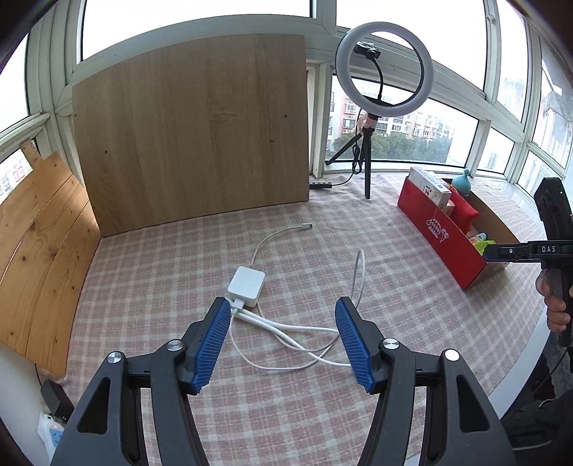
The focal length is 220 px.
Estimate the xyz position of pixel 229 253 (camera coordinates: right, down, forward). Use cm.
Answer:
(-10.1, 1.9, 40.5)

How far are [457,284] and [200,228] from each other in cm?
56.3

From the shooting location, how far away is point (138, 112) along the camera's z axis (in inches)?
12.73

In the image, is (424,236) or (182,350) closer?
(182,350)

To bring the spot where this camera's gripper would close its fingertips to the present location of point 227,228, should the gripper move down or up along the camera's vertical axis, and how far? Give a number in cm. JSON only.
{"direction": "up", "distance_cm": 6.6}

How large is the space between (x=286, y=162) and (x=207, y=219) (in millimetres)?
221

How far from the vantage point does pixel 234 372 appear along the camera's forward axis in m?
0.251

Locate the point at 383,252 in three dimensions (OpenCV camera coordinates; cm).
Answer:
(20.0, 1.8, 41.0)

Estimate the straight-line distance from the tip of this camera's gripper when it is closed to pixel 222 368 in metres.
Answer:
0.198

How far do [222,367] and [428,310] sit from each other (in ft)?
1.120

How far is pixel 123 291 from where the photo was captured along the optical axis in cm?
32.8

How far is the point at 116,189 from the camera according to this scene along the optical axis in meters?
0.390

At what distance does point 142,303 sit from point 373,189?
0.631 meters

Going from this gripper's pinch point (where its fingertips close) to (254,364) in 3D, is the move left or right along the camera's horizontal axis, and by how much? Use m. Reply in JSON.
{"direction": "left", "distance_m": 0.038}

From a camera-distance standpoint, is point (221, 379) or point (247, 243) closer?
point (221, 379)

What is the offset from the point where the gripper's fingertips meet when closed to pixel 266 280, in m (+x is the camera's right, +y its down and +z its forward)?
(-0.027, 0.027, 0.232)

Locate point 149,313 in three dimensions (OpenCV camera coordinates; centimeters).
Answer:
(-22.2, 11.6, 30.4)

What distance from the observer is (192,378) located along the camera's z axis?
6.3cm

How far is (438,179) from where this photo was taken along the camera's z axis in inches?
16.89

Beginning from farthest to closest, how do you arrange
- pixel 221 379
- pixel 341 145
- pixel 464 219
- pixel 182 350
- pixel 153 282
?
pixel 341 145 > pixel 464 219 > pixel 153 282 > pixel 221 379 > pixel 182 350

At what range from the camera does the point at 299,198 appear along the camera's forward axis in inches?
20.60

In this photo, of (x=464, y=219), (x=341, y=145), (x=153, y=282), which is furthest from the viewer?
(x=341, y=145)

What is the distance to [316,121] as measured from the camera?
51.4 centimetres

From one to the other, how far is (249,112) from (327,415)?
1.744 feet

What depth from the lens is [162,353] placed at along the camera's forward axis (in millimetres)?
69

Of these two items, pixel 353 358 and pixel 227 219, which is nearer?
pixel 353 358

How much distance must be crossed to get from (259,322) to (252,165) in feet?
1.064
